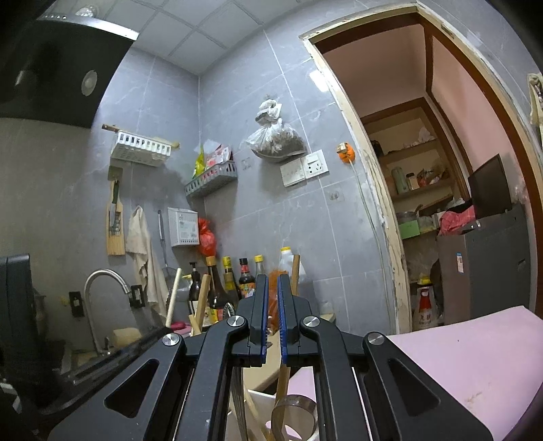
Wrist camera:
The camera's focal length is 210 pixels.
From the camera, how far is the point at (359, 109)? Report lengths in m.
Depth: 1.694m.

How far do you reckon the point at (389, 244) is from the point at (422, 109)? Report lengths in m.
roughly 1.805m

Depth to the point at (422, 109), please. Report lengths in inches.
About 53.7in.

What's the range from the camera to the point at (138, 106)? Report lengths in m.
I'd estimate 0.763m.

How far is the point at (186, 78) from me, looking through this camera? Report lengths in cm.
Maybe 108.7cm.

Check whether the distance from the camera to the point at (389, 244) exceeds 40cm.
yes

